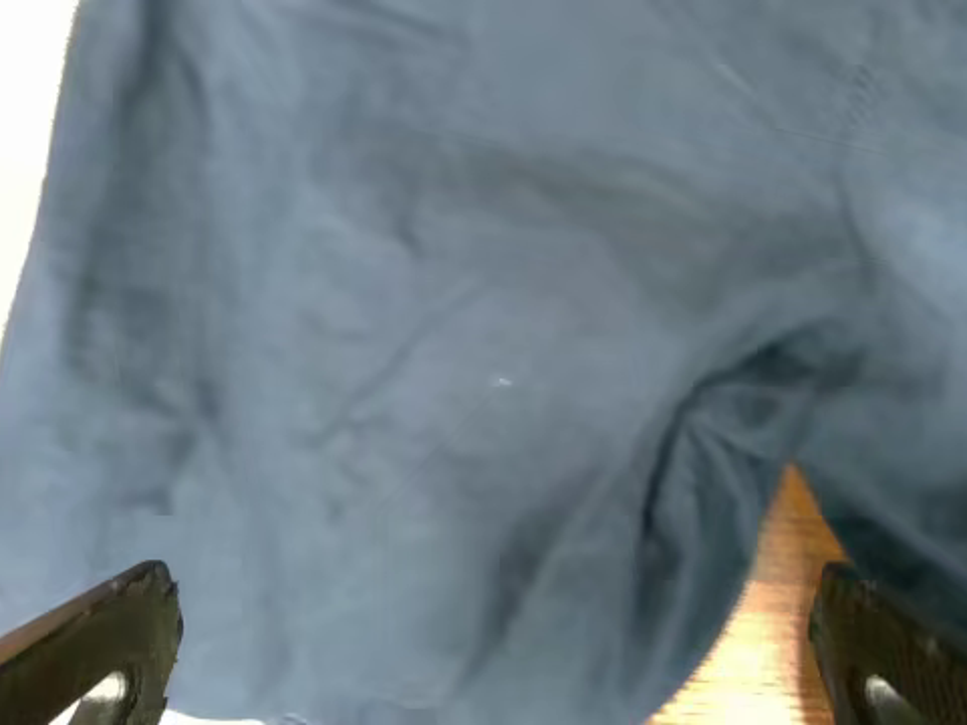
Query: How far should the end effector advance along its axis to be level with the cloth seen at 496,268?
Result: It's 145 millimeters.
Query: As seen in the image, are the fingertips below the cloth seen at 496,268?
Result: Yes.
